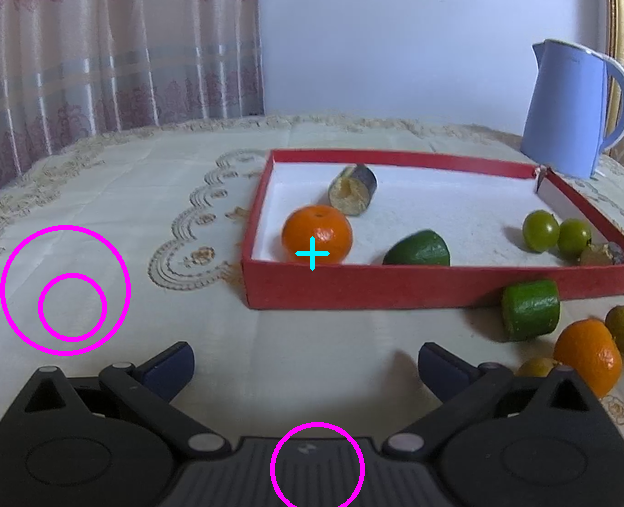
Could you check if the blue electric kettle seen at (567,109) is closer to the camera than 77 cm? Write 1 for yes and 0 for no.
1
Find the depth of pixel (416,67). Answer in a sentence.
The camera is 97.3 cm from pixel (416,67).
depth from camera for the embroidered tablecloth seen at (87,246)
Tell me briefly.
Looks like 23.9 cm.
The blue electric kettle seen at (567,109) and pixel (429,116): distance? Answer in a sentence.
That's roughly 69.7 cm.
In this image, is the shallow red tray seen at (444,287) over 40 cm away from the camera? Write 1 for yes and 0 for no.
0
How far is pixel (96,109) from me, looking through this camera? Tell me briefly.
Looks like 68.2 cm.
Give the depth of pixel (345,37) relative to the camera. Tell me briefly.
99.9 cm from the camera.
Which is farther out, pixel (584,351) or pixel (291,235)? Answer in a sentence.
Pixel (291,235) is the more distant one.
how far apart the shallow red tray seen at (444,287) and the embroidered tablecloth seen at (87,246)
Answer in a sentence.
The distance is about 26.7 cm.
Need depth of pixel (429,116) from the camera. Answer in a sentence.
I'd say 105.2 cm.
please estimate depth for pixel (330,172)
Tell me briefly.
32.5 cm, roughly.
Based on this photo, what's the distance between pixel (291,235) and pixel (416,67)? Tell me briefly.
Close to 104.7 cm.
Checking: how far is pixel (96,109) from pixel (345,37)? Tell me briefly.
Estimated: 82.3 cm.
